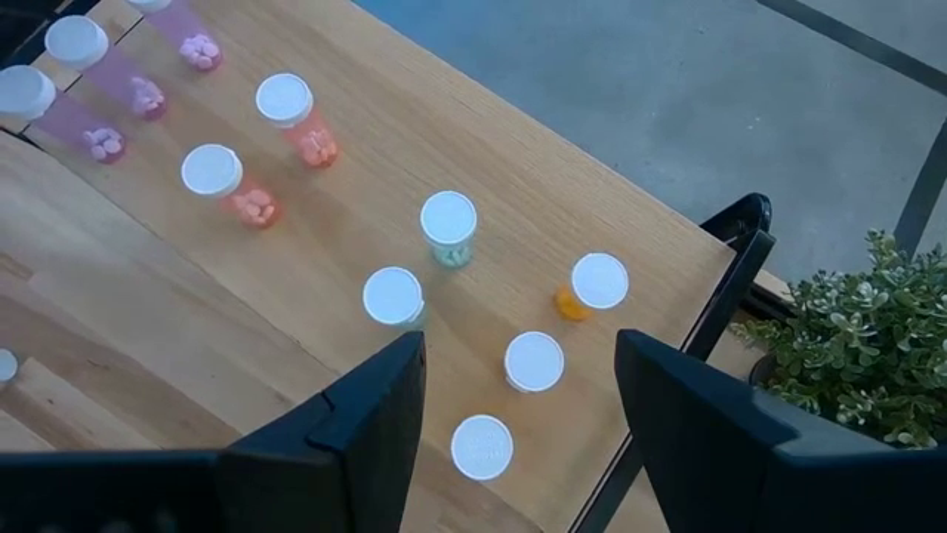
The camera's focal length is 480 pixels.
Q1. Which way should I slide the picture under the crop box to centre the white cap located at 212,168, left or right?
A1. right

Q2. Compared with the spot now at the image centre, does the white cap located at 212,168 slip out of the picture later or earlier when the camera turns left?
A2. later

